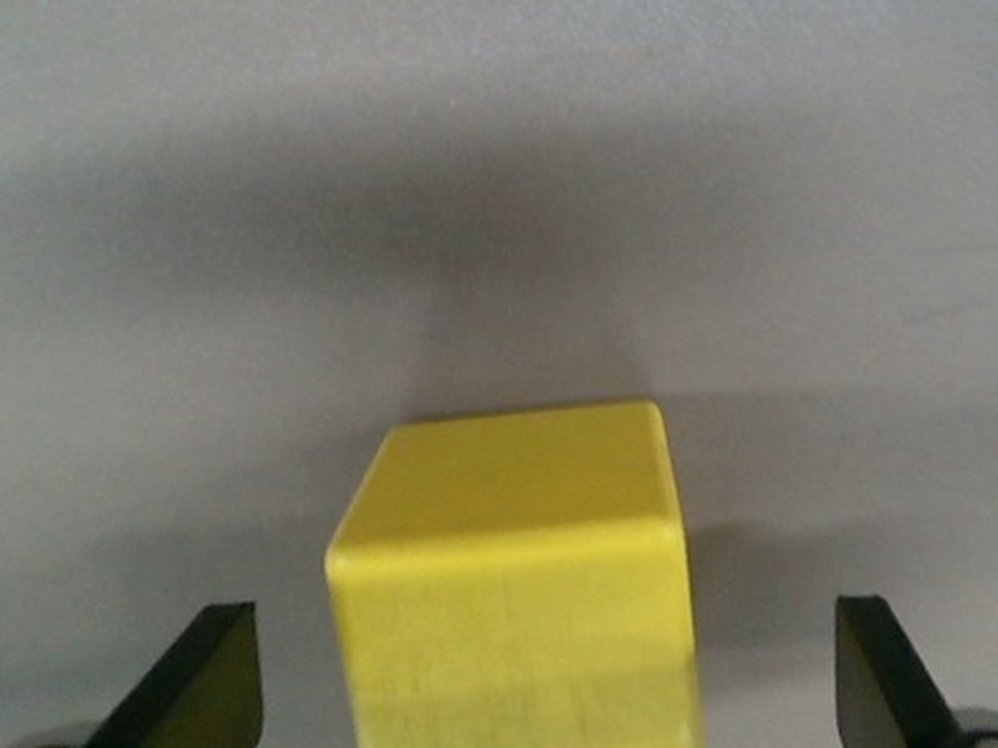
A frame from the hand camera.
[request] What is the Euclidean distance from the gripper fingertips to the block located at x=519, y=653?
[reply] 1.2 inches
